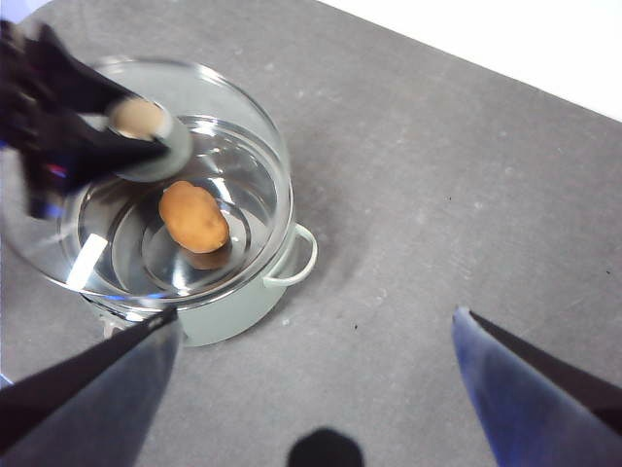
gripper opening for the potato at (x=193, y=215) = 0.06 meters.
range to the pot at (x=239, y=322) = 0.47 meters.
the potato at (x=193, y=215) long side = 0.09 meters.
